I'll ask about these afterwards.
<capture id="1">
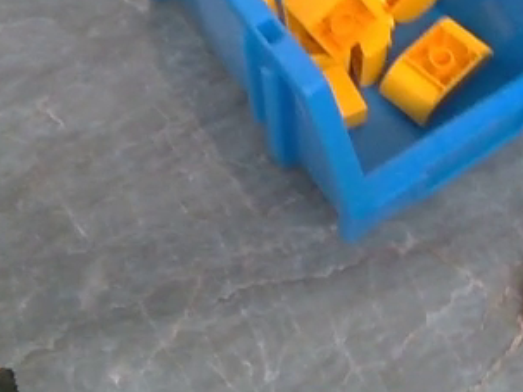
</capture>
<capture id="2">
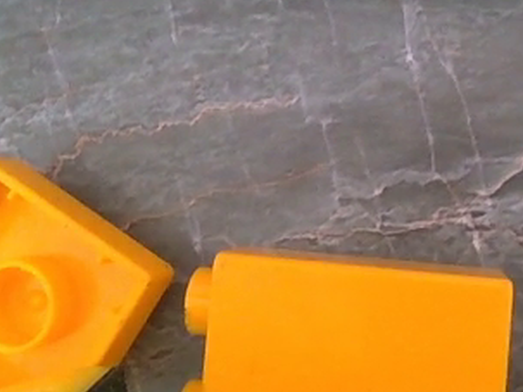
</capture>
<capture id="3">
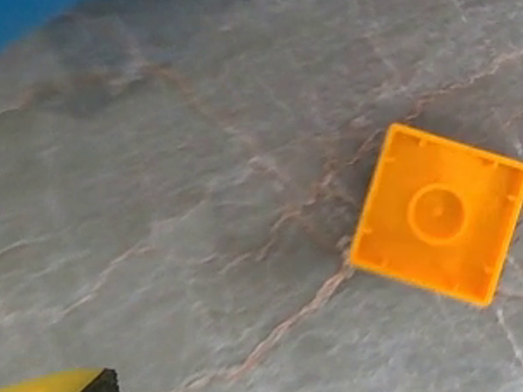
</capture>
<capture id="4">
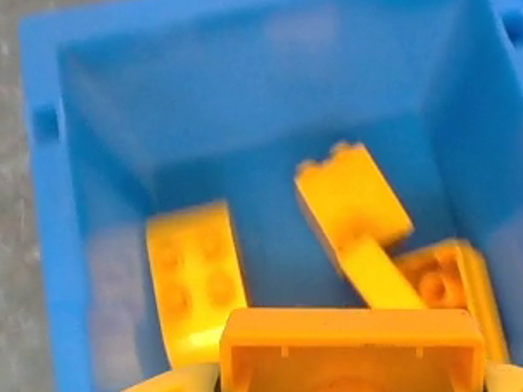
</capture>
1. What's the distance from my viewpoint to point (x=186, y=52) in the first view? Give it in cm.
approximately 39.5 cm
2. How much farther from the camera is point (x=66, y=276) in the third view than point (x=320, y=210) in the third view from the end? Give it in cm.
6.8 cm
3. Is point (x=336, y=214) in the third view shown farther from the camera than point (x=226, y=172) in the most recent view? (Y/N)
N
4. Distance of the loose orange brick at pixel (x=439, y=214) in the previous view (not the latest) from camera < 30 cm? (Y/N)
Y
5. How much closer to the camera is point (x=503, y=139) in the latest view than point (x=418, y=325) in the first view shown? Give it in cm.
10.9 cm
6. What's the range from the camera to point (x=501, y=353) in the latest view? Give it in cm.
approximately 24.9 cm
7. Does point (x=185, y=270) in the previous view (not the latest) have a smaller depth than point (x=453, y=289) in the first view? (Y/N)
Y
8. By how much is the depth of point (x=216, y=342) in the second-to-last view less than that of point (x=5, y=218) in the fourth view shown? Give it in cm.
14.5 cm
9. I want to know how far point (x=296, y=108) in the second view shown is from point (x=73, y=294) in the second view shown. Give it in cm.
approximately 4.2 cm
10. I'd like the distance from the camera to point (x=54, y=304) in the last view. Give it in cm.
approximately 18.5 cm
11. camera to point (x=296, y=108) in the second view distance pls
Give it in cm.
approximately 10.4 cm
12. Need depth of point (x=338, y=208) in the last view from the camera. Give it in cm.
approximately 26.5 cm
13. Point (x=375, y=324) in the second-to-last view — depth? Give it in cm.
approximately 15.9 cm
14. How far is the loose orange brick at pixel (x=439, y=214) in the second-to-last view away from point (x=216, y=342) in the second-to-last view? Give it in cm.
approximately 6.1 cm
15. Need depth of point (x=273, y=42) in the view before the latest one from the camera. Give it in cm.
approximately 15.8 cm
